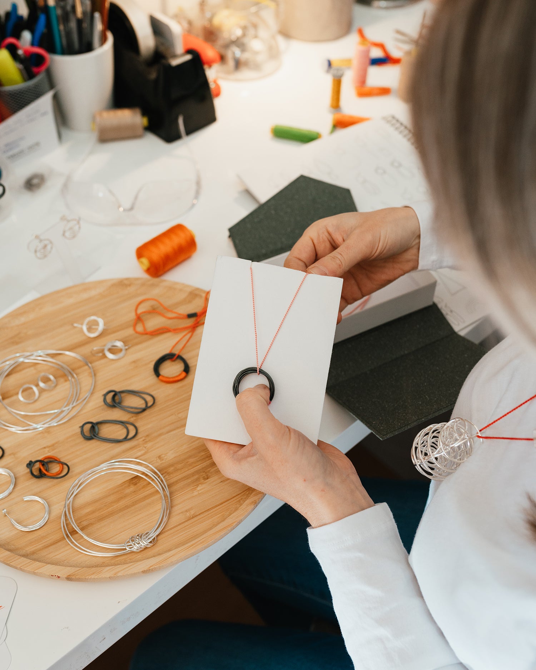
From the viewpoint of this photo, the white ceramic pen cup is 85.5 cm away.
From the viewpoint of this photo, the clear safety glasses is 82.6 cm away.
From the viewpoint of this photo, the spiral notebook is 85.5 cm away.
From the viewpoint of this photo, the red cord necklace at 259,366 is 62.8 cm away.
